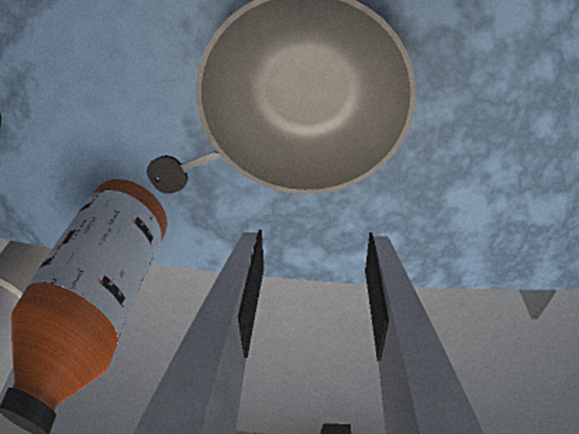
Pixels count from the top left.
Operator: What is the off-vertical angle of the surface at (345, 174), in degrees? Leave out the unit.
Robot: 31
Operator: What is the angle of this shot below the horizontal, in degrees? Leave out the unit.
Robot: 52
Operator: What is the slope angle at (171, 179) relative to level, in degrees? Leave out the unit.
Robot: 0
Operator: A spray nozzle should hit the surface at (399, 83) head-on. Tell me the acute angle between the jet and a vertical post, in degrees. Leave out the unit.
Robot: 57
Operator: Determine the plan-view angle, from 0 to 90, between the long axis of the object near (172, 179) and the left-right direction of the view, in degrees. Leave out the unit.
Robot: 23
